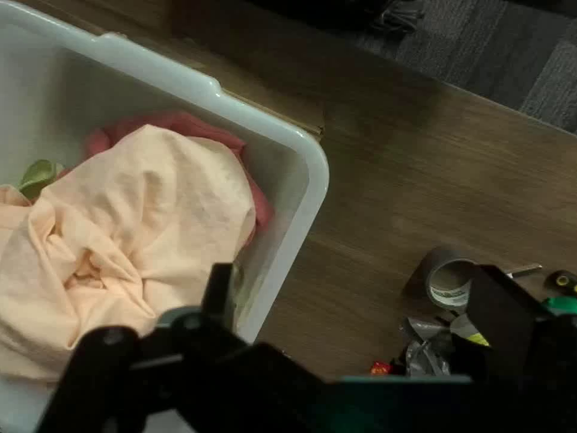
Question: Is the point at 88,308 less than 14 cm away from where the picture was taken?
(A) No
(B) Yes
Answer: (A)

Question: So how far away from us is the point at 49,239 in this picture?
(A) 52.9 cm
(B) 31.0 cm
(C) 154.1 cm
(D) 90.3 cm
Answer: (B)

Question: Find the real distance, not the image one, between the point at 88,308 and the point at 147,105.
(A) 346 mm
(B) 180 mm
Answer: (B)

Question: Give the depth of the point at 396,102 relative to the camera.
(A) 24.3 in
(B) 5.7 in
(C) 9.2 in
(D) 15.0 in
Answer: (A)

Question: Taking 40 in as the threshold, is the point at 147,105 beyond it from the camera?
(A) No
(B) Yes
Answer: (A)

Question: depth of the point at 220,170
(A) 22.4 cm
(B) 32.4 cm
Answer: (B)

